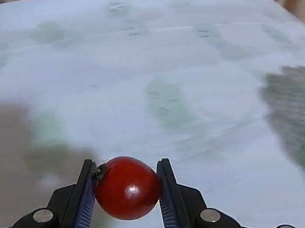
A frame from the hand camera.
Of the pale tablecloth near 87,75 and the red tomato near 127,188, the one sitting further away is the pale tablecloth.
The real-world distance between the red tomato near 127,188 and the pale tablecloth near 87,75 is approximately 19.3 cm.
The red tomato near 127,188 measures 2.9 cm across.
